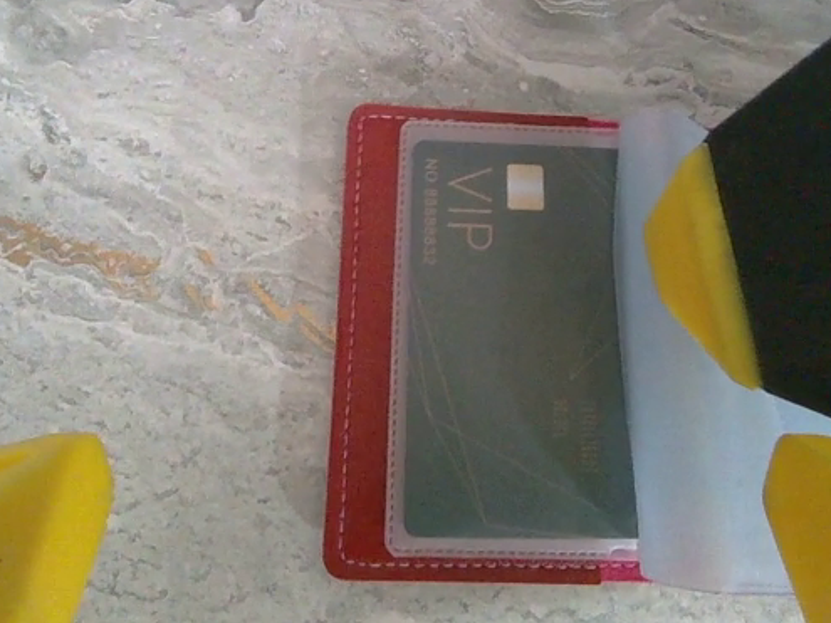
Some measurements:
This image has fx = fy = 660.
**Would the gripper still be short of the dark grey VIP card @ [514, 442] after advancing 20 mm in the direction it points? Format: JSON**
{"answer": true}

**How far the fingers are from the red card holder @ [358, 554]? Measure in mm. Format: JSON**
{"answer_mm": 61}

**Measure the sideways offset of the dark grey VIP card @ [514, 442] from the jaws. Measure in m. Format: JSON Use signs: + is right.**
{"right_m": 0.017}

